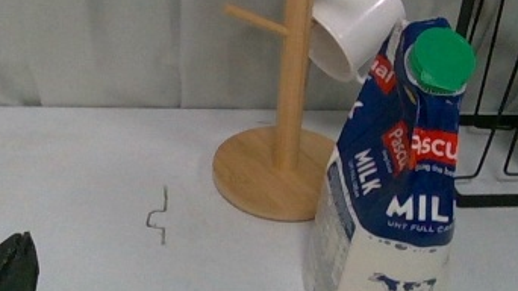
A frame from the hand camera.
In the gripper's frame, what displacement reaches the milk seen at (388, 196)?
right by 7.7 cm / down by 11.8 cm / forward by 16.3 cm

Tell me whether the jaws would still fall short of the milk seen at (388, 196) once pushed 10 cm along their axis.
yep

